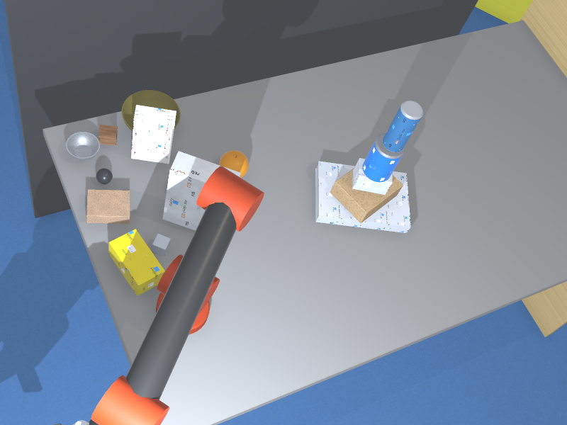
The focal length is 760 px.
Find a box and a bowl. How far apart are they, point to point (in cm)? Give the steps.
Box: pixel (152, 134), depth: about 182.2 cm
Bowl: pixel (83, 146), depth: about 189.7 cm
Difference across the image: about 18.8 cm
Depth difference = 189.7 - 182.2 = 7.5 cm
Total distance = sqrt(difference across the image^2 + depth difference^2) = sqrt(18.8^2 + 7.5^2) = 20.2 cm
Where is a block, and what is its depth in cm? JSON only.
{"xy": [108, 134], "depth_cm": 188.5}
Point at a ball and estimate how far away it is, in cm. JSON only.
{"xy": [104, 176], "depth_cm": 182.8}
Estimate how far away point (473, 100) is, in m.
2.268
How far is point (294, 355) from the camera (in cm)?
173.4
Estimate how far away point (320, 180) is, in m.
1.958
